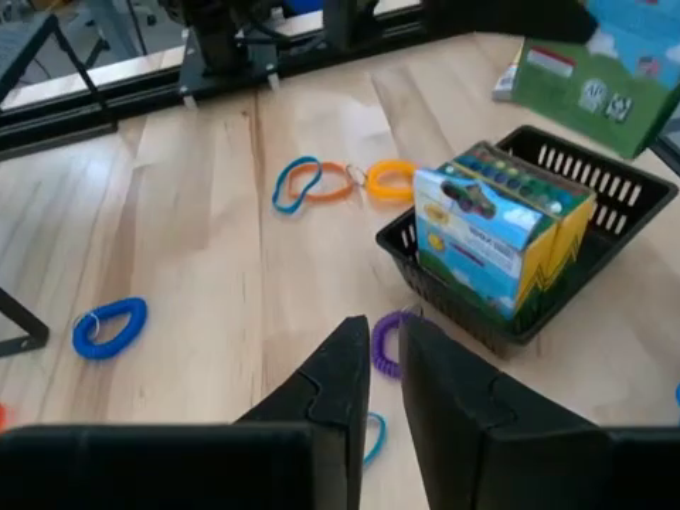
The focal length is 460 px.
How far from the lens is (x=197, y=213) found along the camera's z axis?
0.43 meters

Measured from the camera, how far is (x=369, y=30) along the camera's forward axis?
0.24 metres

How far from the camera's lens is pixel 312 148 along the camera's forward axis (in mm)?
464

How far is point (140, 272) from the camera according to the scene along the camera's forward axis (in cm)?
39.1

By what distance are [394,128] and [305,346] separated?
25.3 cm

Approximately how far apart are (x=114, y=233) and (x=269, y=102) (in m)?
0.23

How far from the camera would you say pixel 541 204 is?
221mm

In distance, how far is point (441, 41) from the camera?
0.56 metres

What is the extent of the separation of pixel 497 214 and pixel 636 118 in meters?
0.07

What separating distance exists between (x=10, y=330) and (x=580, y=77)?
44.1 centimetres

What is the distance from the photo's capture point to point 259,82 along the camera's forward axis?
1.847ft

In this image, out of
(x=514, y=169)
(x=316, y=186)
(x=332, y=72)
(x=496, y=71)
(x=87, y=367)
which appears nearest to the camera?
(x=514, y=169)

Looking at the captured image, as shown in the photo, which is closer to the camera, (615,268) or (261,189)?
(615,268)

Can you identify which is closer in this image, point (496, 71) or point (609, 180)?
point (609, 180)

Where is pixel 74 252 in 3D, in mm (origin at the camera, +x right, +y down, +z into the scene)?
(-247, -2, 427)

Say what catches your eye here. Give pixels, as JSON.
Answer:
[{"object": "purple band", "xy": [381, 335]}]

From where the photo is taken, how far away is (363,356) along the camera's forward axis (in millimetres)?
83

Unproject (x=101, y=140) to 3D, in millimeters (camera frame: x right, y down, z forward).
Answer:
(-290, -139, 557)
